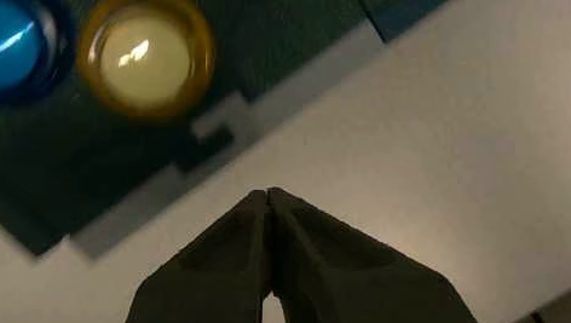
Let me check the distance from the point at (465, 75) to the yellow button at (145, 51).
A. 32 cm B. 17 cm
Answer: B
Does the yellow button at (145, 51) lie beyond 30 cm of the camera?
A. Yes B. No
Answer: B
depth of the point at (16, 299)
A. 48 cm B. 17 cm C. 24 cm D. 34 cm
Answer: C
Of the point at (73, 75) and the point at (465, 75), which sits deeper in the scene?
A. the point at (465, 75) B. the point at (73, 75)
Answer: A
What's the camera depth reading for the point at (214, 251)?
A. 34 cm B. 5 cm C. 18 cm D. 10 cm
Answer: D
